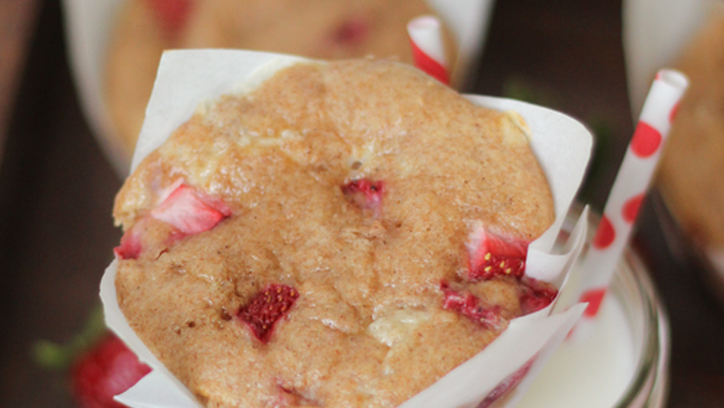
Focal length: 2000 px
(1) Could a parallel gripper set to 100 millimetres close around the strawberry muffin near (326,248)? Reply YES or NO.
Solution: YES
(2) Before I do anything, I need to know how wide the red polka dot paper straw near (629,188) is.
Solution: 6 millimetres
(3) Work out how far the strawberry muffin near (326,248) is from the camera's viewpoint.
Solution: 340 millimetres
